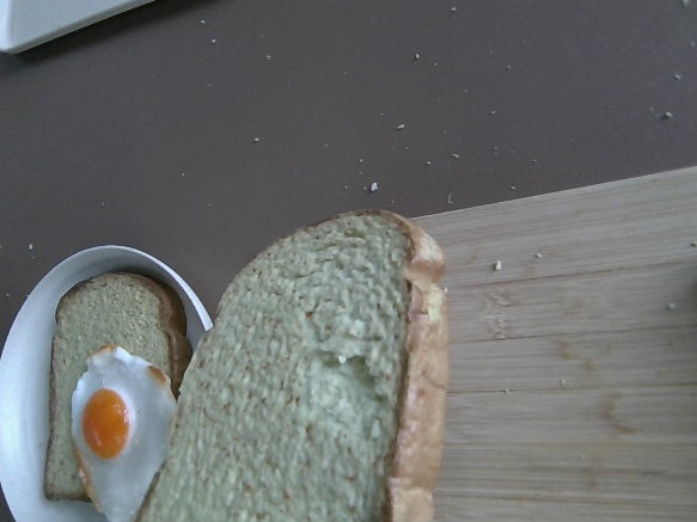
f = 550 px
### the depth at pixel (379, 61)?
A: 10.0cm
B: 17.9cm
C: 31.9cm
C

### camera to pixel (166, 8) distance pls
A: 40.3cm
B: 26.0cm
A

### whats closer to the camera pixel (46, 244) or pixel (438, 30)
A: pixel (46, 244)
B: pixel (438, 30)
B

